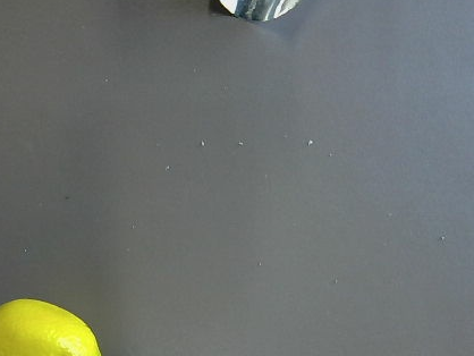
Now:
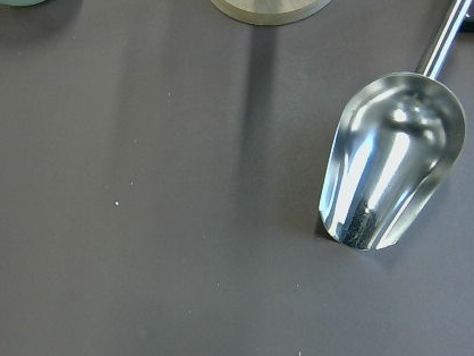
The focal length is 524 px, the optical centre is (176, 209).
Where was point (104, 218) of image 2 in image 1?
out of view
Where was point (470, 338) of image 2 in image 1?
[373, 103]
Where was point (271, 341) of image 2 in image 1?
[171, 135]
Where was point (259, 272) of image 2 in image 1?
[151, 61]
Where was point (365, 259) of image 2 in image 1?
[264, 31]
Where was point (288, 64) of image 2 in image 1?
out of view
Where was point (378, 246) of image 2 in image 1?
[275, 15]
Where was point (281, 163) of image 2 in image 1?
out of view
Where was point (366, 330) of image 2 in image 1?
[270, 109]
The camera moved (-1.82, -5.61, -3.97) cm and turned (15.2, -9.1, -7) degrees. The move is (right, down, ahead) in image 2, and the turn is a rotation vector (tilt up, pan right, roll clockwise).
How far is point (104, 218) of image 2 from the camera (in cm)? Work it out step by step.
Match in image 1: out of view, so can't triangulate
Depth ≈ 48.0 cm
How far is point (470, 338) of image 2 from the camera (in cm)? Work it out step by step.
Match in image 1: (373, 103)
Lens distortion: small
Corrected for the turn = (373, 103) rotated by (-15.2, 9.1, 7) degrees = (476, 272)
Parallax in y = 272 - 338 = -66 px
Pixels from centre = 272 - 209 = 63 px
Depth = (focal length · move down - pixels from centre · move ahead) / parallax = (524 · (-5.61) - 63 · (-3.97)) / (-66) = (-2939.64 - (-250.11)) / (-66) = -2689.53 / (-66) = 40.8 cm
